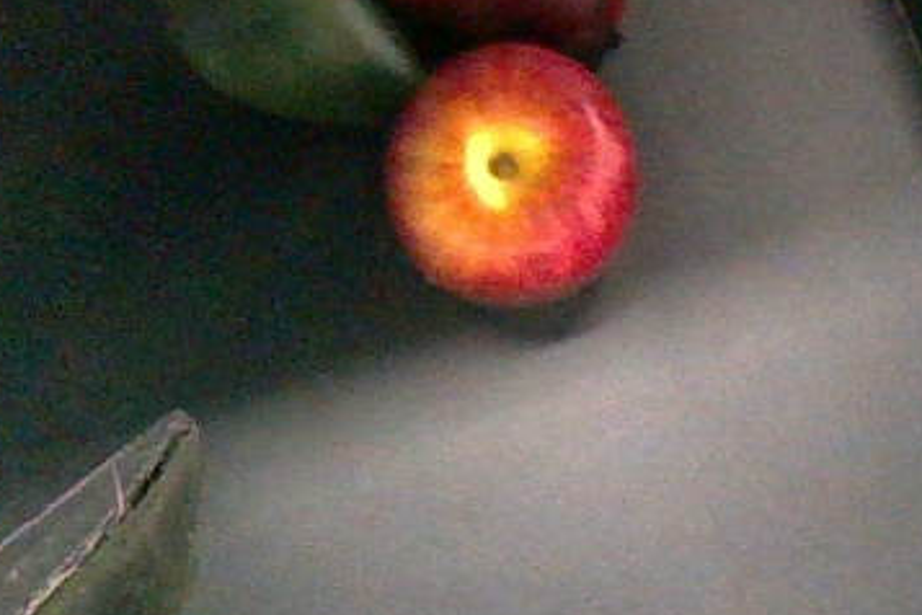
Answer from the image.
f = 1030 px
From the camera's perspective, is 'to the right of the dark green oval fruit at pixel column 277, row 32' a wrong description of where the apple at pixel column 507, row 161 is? no
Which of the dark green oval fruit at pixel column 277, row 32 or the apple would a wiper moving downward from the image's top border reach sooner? the dark green oval fruit
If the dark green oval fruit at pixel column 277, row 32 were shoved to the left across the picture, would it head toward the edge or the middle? the edge
